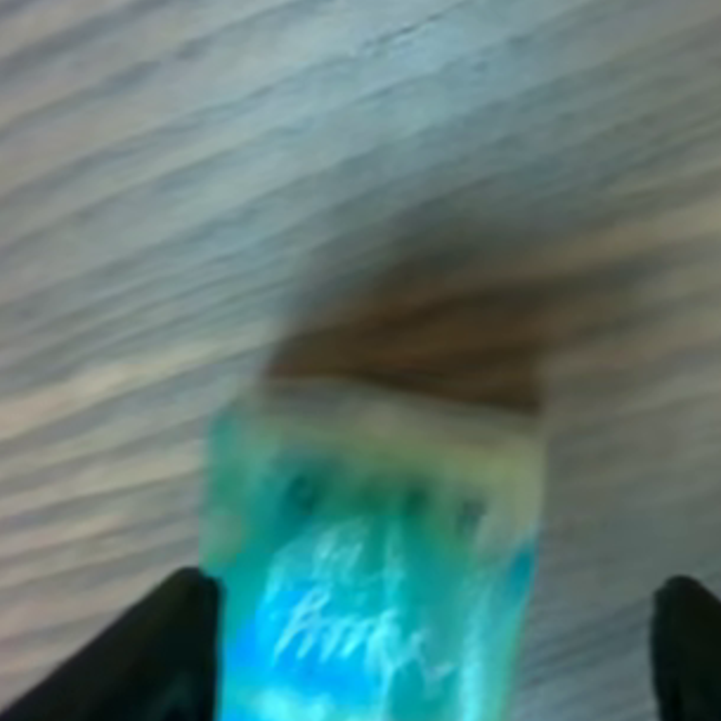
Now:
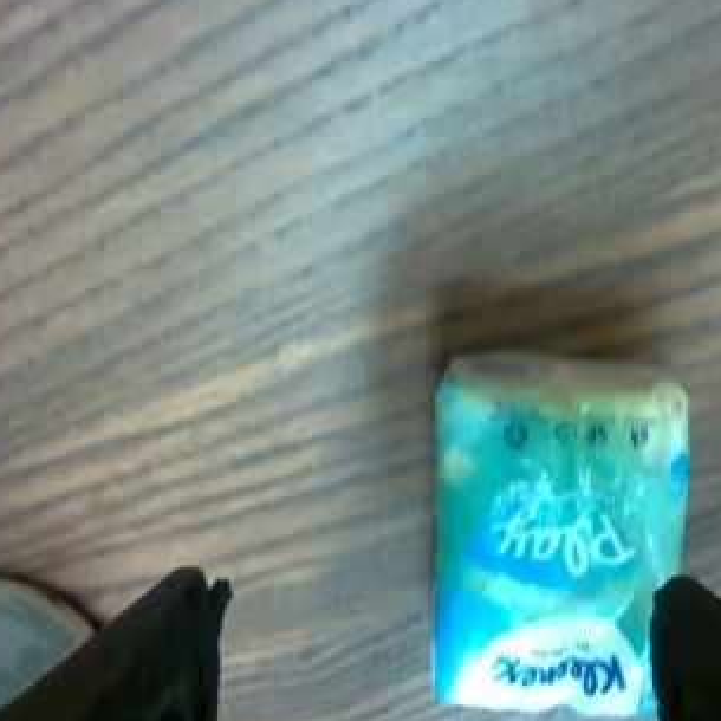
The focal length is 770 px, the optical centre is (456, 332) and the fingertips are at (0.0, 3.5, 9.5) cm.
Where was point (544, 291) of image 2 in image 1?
[437, 310]
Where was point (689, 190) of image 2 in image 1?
[628, 190]
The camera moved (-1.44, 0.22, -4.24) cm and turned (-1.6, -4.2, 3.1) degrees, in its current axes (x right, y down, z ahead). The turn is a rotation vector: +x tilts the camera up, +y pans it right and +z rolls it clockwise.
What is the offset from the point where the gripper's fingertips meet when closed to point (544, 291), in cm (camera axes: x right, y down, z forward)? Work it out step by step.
Same point in image 1: (437, 310)
Lens distortion: small
With the camera's turn undone = (437, 310) rotated by (1.6, 4.2, -3.1) degrees = (492, 288)
Parallax in x = 492 - 544 = -52 px
Pixels from centre = 492 - 456 = 36 px
Depth = (focal length * move right - pixels from centre * move ahead) / parallax = (770 * (-1.44) - 36 * (-4.24)) / (-52) = (-1108.8 - (-152.64)) / (-52) = -956.16 / (-52) = 18.4 cm
Right of the camera = (x - centre x) * depth / focal length = (544 - 456) * 18.4 / 770 = 2.1 cm
Down from the camera = (y - centre y) * depth / focal length = (291 - 332) * 18.4 / 770 = -1.0 cm
From the fingertips = (right, down, depth) - fingertips = (2.1, -1.0, 18.4) - (0.0, 3.5, 9.5) = (2.1, -4.5, 8.9) cm
Between the fingers? no
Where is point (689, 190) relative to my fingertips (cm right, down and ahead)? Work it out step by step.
Same point in image 1: (628, 190)
Lens distortion: small
With the camera's turn undone = (628, 190) rotated by (1.6, 4.2, -3.1) degrees = (681, 154)
Parallax in y = 154 - 190 = -36 px
Pixels from centre = 154 - 332 = -178 px
Depth = (focal length * move down - pixels from centre * move ahead) / parallax = (770 * 0.22 - (-178) * (-4.24)) / (-36) = (169.4 - 754.72) / (-36) = -585.32 / (-36) = 16.3 cm
Right of the camera = (x - centre x) * depth / focal length = (689 - 456) * 16.3 / 770 = 4.9 cm
Down from the camera = (y - centre y) * depth / focal length = (190 - 332) * 16.3 / 770 = -3.0 cm
From the fingertips = (right, down, depth) - fingertips = (4.9, -3.0, 16.3) - (0.0, 3.5, 9.5) = (4.9, -6.5, 6.8) cm
Between the fingers? no
